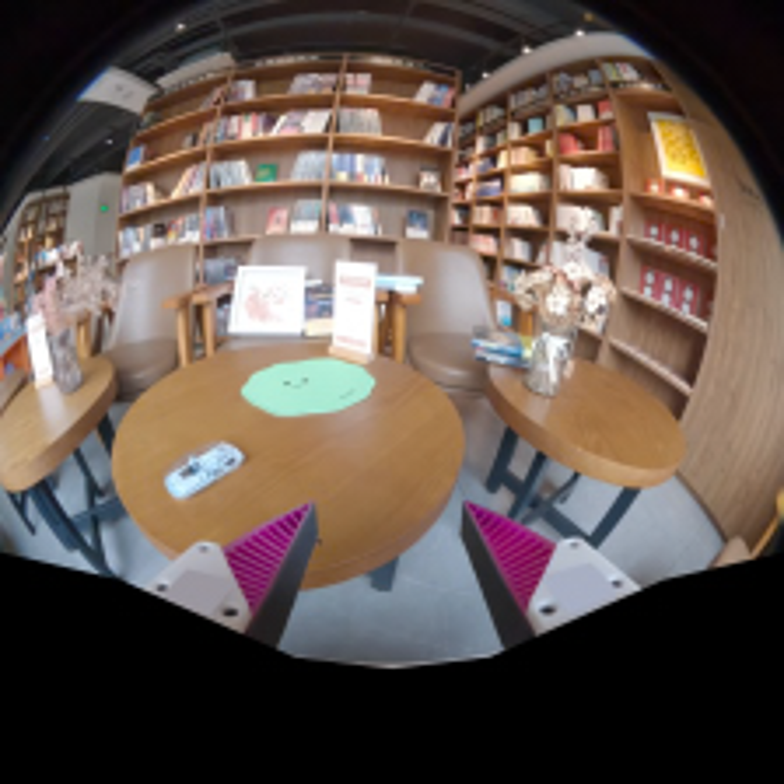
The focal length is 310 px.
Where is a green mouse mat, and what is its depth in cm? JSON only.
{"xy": [309, 386], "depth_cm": 55.2}
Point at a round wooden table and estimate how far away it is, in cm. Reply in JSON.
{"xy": [334, 474], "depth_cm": 36.1}
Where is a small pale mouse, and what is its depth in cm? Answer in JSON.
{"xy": [204, 467], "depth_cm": 31.1}
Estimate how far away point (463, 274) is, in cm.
134.4
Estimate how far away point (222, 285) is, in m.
1.023
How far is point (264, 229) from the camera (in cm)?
194.1
